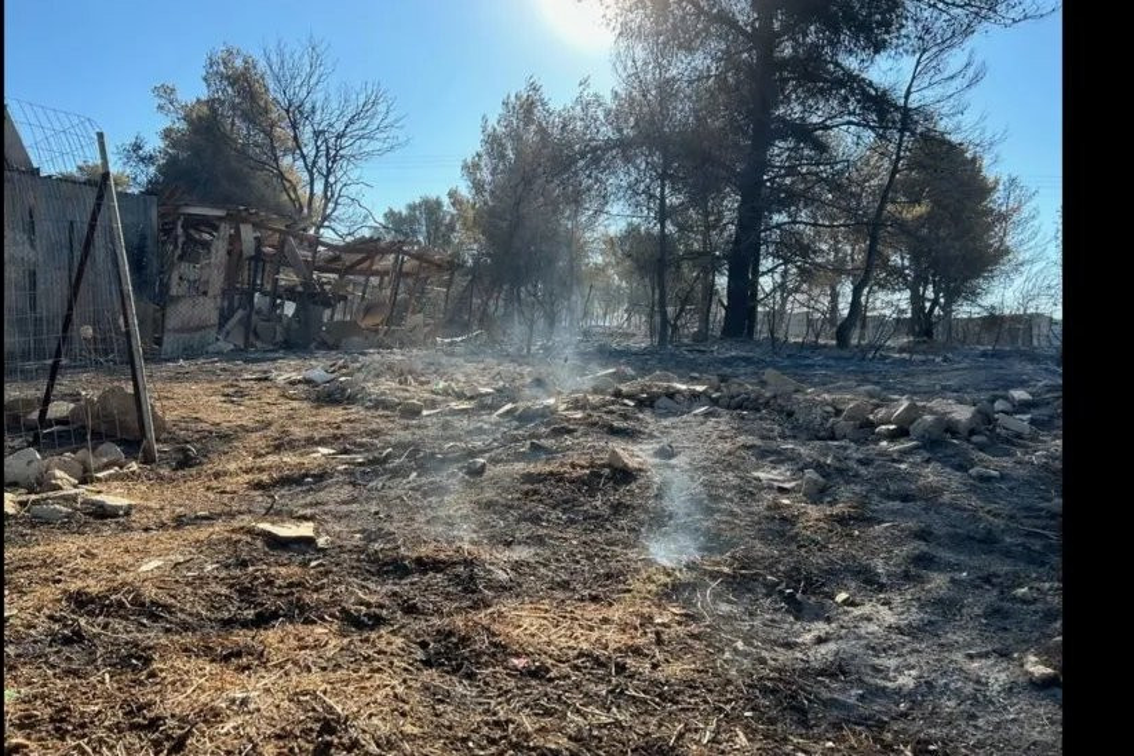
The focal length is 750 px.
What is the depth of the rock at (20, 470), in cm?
502.3
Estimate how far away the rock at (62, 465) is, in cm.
533.2
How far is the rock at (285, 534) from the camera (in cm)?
385.2
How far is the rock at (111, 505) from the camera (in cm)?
448.4
